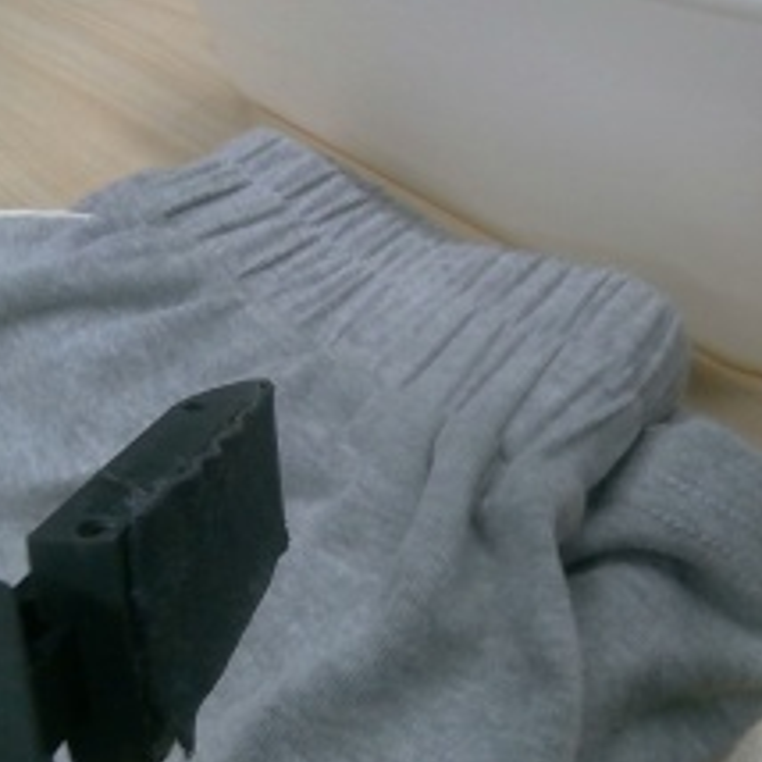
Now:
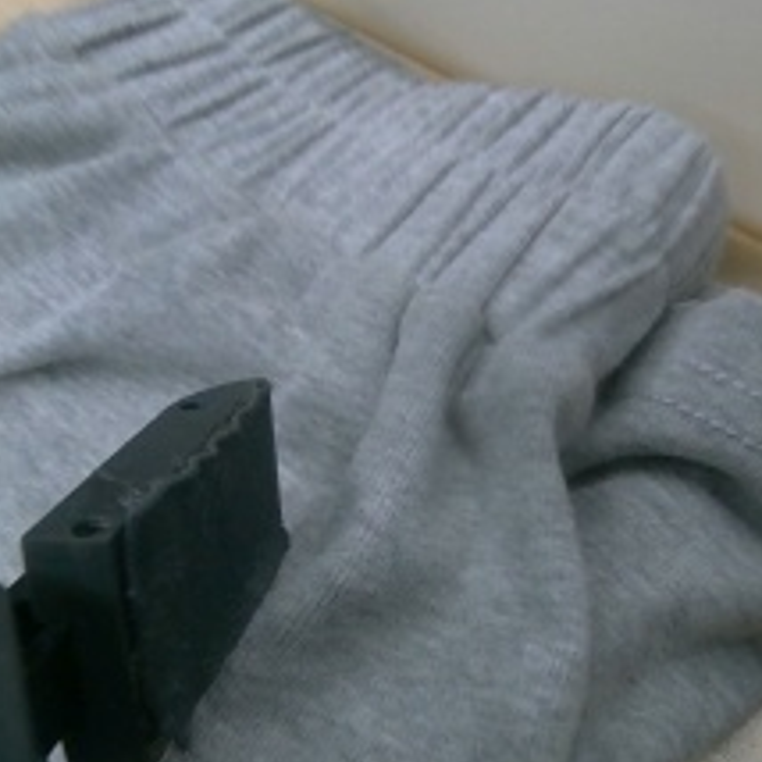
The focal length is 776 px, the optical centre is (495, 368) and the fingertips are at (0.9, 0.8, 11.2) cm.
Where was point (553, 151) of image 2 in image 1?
[551, 307]
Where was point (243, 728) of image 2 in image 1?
[316, 761]
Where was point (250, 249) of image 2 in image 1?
[309, 381]
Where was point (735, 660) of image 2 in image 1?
[700, 715]
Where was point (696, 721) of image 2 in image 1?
out of view
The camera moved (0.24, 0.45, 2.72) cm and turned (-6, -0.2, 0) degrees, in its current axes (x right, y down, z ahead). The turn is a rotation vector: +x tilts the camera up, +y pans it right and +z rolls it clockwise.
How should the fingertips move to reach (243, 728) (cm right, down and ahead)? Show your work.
Same point in image 1: (316, 761)
Lens distortion: small
With the camera's turn undone = (316, 761) rotated by (6, 0.2, 0) degrees = (327, 663)
Disparity in x = 327 - 243 = 84 px
Pixels from centre = 327 - 495 = -168 px
Depth = (focal length · move right - pixels from centre · move ahead) / disparity = (776 · 0.24 - (-168) · 2.72) / 84 = (186.24 - (-456.96)) / 84 = 643.2 / 84 = 7.7 cm
Right of the camera = (x - centre x) · depth / focal length = (243 - 495) · 7.7 / 776 = -2.5 cm
Down from the camera = (y - centre y) · depth / focal length = (728 - 368) · 7.7 / 776 = 3.6 cm
Offset = (right, down, depth) - fingertips = (-2.5, 3.6, 7.7) - (0.9, 0.8, 11.2) = (-3.4, 2.8, -3.5) cm
Would closing now pinch that exact spot? maybe
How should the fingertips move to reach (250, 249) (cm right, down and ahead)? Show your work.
Same point in image 1: (309, 381)
Lens distortion: small
With the camera's turn undone = (309, 381) rotated by (6, 0.2, 0) degrees = (311, 300)
Disparity in x = 311 - 250 = 61 px
Pixels from centre = 311 - 495 = -184 px
Depth = (focal length · move right - pixels from centre · move ahead) / disparity = (776 · 0.24 - (-184) · 2.72) / 61 = (186.24 - (-500.48)) / 61 = 686.72 / 61 = 11.3 cm
Right of the camera = (x - centre x) · depth / focal length = (250 - 495) · 11.3 / 776 = -3.6 cm
Down from the camera = (y - centre y) · depth / focal length = (249 - 368) · 11.3 / 776 = -1.7 cm
Offset = (right, down, depth) - fingertips = (-3.6, -1.7, 11.3) - (0.9, 0.8, 11.2) = (-4.5, -2.5, 0.1) cm
Would closing now pinch that exact spot? no
